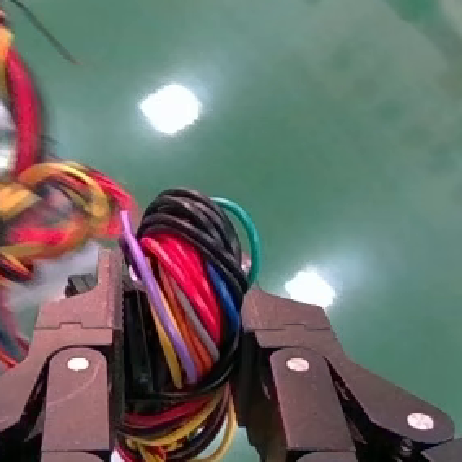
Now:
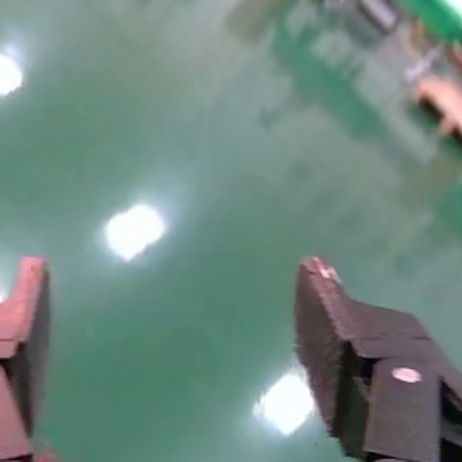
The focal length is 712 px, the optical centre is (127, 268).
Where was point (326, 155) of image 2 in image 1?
[371, 34]
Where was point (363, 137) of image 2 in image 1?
[412, 18]
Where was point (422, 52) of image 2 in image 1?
out of view
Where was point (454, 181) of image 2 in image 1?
out of view
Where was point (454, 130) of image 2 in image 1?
out of view
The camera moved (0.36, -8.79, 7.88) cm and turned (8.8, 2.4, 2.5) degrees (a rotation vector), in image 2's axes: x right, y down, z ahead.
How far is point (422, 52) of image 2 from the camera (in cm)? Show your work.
Same point in image 1: out of view, so can't triangulate
Depth by eye ≈ 573.5 cm
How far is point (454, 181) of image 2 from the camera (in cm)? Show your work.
Same point in image 1: out of view, so can't triangulate
Depth by eye ≈ 479.4 cm
